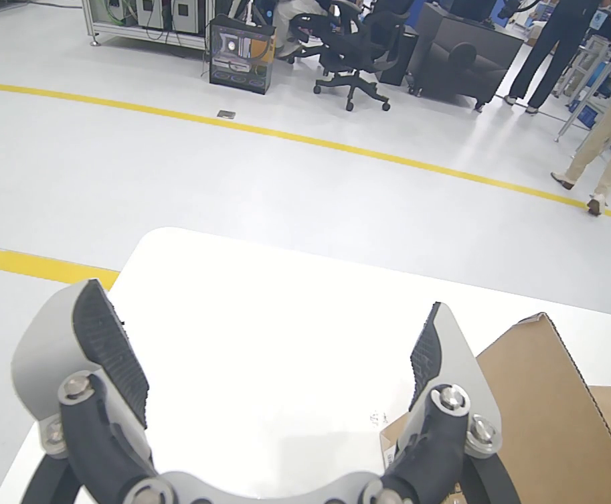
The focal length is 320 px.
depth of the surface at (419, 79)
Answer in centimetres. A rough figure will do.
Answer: 322 centimetres
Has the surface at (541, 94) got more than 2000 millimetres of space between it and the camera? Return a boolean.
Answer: true
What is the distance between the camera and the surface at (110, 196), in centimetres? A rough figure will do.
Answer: 147 centimetres
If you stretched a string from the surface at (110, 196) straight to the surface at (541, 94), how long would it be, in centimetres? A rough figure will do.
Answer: 432 centimetres
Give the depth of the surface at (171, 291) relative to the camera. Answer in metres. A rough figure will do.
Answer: 0.47 metres
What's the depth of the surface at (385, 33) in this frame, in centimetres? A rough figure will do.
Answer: 260 centimetres
